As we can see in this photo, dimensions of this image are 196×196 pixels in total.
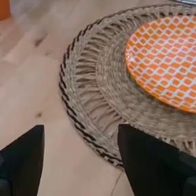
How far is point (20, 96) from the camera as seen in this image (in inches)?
13.54

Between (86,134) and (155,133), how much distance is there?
9.2cm

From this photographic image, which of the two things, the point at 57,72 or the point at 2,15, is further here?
the point at 2,15

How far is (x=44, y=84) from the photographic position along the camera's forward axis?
360mm

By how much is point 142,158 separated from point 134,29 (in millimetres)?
393

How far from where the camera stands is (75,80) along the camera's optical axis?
1.178 ft

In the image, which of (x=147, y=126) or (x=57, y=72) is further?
(x=57, y=72)

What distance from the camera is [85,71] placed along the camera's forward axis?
373mm

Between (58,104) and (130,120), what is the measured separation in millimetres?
109

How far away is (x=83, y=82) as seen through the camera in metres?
0.356

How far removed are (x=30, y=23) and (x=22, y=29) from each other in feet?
0.082

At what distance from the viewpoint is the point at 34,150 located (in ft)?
0.257

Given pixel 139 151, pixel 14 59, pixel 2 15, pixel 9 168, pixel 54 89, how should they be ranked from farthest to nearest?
pixel 2 15
pixel 14 59
pixel 54 89
pixel 139 151
pixel 9 168

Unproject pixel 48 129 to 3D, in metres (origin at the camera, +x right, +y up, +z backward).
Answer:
(-0.072, -0.046, -0.309)

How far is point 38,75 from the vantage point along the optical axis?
37.3cm

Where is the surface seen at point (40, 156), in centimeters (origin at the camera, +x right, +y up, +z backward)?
(-2.5, -2.5, -9.2)

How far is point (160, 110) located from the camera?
32.6 centimetres

